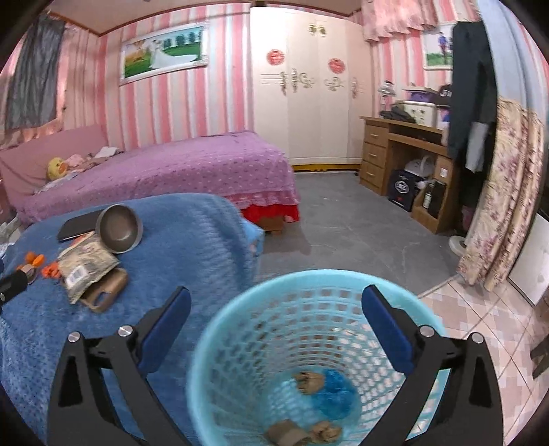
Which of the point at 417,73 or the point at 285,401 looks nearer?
the point at 285,401

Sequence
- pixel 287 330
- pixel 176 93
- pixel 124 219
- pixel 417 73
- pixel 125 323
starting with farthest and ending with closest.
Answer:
1. pixel 176 93
2. pixel 417 73
3. pixel 124 219
4. pixel 287 330
5. pixel 125 323

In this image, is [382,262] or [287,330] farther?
[382,262]

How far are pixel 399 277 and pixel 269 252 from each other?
0.696 meters

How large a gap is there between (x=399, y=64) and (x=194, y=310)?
2.877 m

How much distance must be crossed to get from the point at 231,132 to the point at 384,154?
1.967m

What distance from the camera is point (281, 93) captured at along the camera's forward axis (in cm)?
203.7

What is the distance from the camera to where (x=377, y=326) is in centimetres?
8.5

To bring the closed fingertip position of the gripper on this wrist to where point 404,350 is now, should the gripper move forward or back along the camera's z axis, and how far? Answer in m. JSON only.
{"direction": "back", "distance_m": 0.070}

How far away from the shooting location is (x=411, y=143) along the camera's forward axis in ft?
4.298

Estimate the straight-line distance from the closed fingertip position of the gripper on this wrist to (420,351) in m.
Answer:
0.092

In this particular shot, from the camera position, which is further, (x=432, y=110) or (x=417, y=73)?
(x=417, y=73)

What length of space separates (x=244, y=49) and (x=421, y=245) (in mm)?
3025

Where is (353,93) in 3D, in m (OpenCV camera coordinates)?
(0.991, -1.660, 2.163)

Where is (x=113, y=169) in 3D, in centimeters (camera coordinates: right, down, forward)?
(-109.6, -37.5, 108.9)

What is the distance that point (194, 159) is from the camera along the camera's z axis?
0.979 m

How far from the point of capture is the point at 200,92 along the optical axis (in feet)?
7.617

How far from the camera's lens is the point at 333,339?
0.280 metres

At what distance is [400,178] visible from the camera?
5.244 feet

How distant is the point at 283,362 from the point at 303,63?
2.650 m

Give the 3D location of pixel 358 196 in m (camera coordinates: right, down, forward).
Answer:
(0.766, -0.267, 1.839)

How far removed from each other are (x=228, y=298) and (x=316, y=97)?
250.7cm

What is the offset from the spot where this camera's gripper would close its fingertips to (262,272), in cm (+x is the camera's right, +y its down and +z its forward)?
(-6.0, 19.0, 86.0)

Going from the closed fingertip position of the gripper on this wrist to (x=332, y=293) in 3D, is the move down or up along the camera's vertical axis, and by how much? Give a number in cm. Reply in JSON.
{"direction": "down", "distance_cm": 5.0}

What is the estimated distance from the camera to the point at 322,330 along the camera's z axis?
278 millimetres

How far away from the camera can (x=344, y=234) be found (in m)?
1.274

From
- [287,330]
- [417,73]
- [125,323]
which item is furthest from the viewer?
[417,73]
